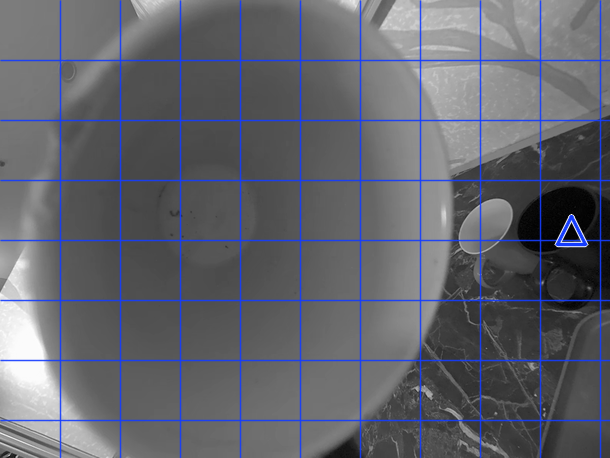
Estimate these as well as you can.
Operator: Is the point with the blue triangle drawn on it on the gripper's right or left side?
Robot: right
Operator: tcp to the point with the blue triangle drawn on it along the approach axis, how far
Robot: 9.0 in
